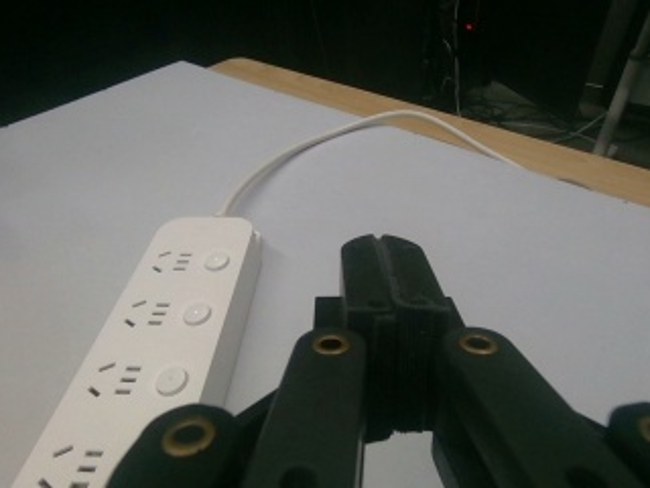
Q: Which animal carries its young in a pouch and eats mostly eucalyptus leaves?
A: The koala carries its young in a pouch and eats mostly eucalyptus leaves.
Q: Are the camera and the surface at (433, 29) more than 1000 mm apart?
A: Yep.
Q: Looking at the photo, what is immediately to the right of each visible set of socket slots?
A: A round white button
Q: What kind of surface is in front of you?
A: It's a table with a light wood edge, mostly covered by a plain whitish sheet.
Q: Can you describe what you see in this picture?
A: A white power strip with its cord trailing away lies on a pale covering over a table, with my black gripper in front and a dark, cluttered background behind.
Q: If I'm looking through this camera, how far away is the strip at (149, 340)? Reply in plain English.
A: As far as I can tell, the strip at (149, 340) is 237 mm from the camera.
